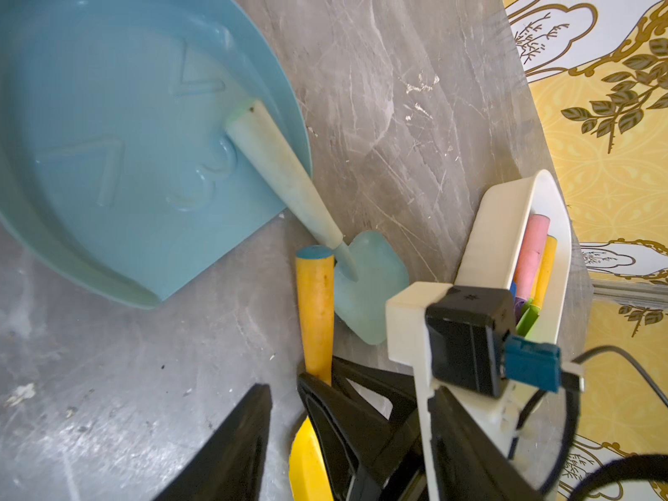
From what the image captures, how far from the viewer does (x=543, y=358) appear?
101mm

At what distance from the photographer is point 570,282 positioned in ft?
1.963

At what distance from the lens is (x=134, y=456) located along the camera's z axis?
15.1 cm

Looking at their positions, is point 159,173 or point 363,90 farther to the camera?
point 363,90

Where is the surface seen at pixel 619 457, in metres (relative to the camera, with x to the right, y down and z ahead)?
(0.610, 0.414, 0.584)

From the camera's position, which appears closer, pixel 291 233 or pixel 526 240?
pixel 291 233

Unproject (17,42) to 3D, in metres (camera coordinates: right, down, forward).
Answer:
(-0.121, -0.074, 0.109)

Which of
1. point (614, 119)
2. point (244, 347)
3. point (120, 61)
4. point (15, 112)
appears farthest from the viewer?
point (614, 119)

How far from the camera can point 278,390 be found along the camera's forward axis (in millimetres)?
198

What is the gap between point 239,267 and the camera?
17.9 centimetres

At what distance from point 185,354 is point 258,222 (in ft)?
0.271

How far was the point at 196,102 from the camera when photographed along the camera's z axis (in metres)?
0.154

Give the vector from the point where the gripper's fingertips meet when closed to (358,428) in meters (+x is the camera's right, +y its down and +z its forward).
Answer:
(0.009, 0.040, 0.053)

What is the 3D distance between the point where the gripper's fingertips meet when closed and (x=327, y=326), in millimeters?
97

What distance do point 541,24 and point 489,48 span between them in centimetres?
12.6

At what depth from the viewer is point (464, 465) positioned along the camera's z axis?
7.0 centimetres

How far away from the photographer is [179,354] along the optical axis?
162 mm

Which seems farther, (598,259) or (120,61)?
(598,259)

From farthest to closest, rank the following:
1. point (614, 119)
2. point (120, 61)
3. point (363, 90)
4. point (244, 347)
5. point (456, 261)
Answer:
1. point (614, 119)
2. point (456, 261)
3. point (363, 90)
4. point (244, 347)
5. point (120, 61)

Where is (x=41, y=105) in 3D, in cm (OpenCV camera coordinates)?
(-11.9, -5.6, 11.6)

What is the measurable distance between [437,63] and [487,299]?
11.07 inches

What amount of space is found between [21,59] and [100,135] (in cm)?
3.1

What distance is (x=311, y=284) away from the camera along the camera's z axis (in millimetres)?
183

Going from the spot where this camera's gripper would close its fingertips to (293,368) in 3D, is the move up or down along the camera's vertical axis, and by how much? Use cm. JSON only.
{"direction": "down", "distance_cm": 3.1}

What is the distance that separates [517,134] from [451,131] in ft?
0.620

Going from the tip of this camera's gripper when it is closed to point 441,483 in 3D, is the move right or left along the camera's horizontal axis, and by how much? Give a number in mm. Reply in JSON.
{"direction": "right", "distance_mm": 29}

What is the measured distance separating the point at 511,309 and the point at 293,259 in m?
0.135
